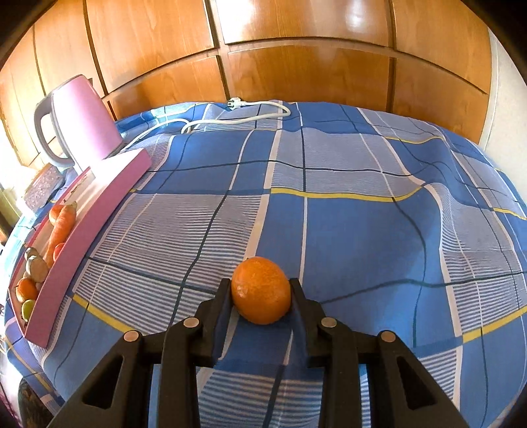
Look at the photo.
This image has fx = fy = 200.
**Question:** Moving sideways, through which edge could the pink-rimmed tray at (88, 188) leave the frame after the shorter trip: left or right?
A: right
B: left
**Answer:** B: left

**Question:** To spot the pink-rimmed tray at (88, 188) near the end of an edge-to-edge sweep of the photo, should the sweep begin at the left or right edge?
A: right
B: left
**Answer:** A: right

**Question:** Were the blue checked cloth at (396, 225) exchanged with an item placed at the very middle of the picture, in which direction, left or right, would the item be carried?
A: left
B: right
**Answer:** B: right

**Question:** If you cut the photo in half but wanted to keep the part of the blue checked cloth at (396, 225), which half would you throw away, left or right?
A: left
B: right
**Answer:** A: left

